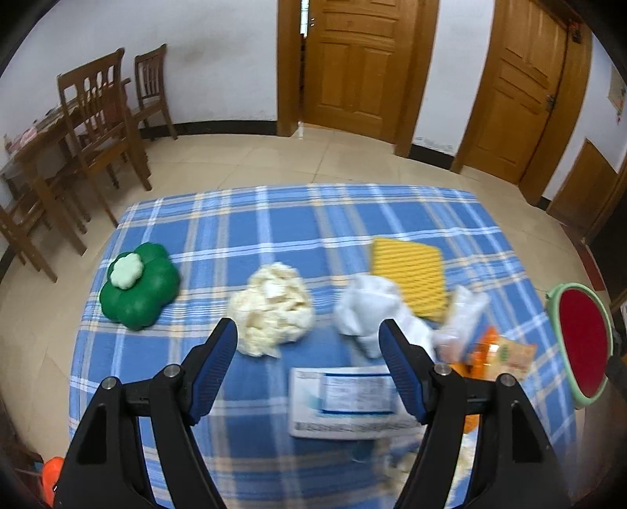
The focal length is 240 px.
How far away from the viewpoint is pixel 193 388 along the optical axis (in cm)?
6.5

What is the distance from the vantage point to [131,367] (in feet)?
0.509

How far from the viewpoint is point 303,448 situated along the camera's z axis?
0.435 feet

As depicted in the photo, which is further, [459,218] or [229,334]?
[459,218]

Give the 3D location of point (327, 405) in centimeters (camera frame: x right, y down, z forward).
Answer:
(1.0, 9.2, 13.2)

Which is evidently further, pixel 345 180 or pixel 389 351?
pixel 345 180

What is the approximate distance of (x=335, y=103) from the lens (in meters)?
1.605

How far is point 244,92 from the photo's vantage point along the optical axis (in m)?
1.405

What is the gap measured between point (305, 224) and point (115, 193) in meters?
1.736

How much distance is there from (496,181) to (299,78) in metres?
1.818

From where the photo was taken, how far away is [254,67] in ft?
4.061

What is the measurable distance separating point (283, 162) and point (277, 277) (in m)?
1.386

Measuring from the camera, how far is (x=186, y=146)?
5.252ft

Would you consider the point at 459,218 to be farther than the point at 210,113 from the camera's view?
No

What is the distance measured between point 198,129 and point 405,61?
1713 mm

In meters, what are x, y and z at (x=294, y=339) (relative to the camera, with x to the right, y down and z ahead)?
(-0.011, 0.057, 0.164)

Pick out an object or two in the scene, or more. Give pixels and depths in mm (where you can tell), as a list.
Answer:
- orange snack wrapper (502, 352): 131 mm
- white carton (345, 396): 132 mm
- yellow foam net (408, 274)
- green toy vegetable (139, 286): 179 mm
- clear plastic bag (466, 309)
- cream crumpled wad (274, 309): 163 mm

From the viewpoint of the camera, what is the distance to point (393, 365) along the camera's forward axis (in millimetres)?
91
